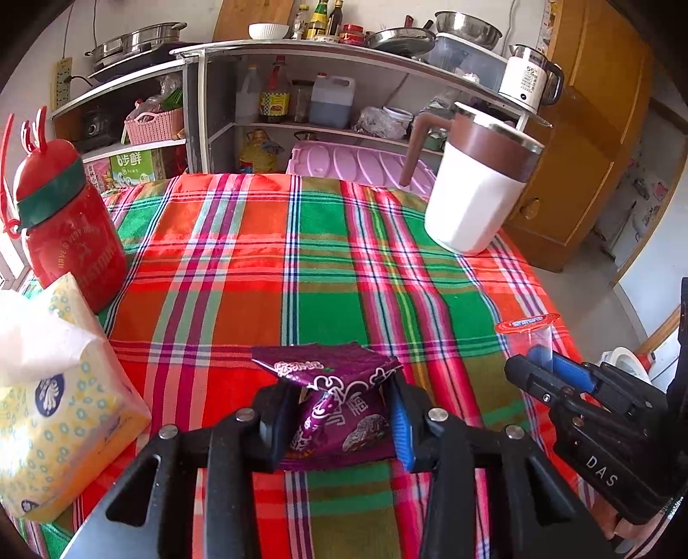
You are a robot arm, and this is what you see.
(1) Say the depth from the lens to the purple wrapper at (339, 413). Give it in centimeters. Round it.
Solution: 9 centimeters.
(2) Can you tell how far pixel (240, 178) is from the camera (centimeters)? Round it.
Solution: 24 centimeters.
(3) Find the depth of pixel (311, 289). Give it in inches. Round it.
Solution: 7 inches.
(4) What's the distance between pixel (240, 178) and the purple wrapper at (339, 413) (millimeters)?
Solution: 246 millimeters.
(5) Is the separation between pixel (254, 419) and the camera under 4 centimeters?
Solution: No.
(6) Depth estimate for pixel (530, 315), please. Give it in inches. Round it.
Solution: 8 inches.
